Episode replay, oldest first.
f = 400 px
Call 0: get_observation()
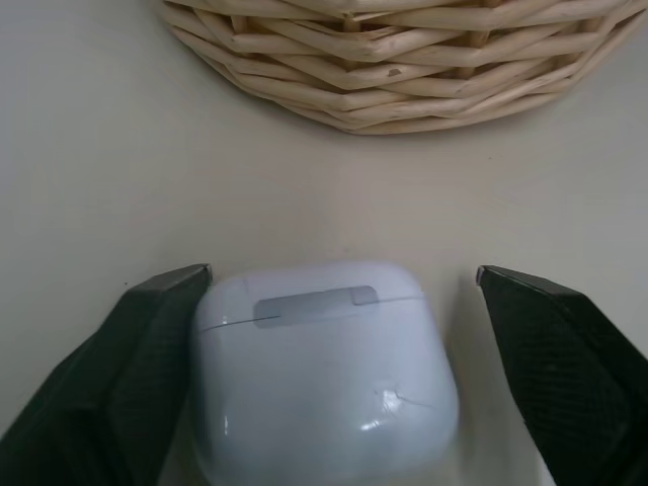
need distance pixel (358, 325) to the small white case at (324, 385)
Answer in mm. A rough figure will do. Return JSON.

{"answer_mm": 16}

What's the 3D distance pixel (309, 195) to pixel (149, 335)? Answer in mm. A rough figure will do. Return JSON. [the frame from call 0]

{"answer_mm": 72}

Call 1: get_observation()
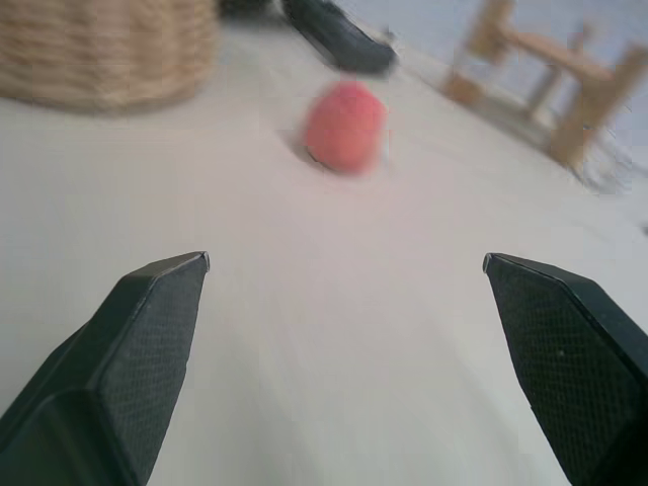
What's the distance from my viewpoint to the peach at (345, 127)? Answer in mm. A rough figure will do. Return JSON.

{"answer_mm": 293}

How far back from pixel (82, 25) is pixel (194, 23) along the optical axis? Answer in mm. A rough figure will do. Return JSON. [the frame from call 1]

{"answer_mm": 63}

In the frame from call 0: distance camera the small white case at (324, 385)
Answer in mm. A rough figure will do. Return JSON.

{"answer_mm": 74}

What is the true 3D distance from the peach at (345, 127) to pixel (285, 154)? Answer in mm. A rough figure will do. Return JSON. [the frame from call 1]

{"answer_mm": 52}

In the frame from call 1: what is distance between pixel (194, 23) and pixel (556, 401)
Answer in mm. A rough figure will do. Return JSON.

{"answer_mm": 316}

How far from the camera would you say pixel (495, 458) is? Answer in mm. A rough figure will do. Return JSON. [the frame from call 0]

{"answer_mm": 89}

